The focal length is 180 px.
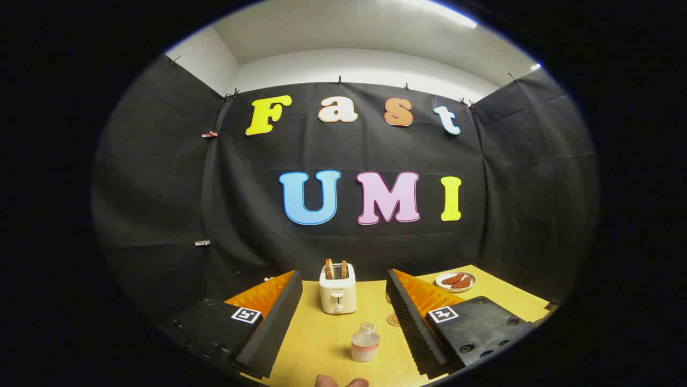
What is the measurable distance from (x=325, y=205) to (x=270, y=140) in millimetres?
506

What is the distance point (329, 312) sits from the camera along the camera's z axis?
1.610 ft

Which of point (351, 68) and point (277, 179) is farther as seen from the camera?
point (351, 68)

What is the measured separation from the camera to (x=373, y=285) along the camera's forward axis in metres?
0.708

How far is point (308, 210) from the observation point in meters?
0.847

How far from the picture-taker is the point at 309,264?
0.827 metres

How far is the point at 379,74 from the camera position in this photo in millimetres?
1004

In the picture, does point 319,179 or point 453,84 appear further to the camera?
point 453,84

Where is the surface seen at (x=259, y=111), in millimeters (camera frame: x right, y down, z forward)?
(-551, -624, 843)

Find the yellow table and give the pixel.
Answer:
(316, 349)

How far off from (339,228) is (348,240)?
85 millimetres

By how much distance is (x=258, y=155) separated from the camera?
2.712 feet

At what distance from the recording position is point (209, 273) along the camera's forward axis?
73.1 cm

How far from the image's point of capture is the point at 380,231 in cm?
89.0

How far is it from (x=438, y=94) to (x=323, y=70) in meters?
0.945

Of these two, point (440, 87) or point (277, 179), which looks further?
point (440, 87)

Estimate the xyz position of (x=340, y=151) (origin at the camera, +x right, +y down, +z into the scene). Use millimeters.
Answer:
(-50, -291, 886)

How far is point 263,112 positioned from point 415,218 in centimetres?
114.9
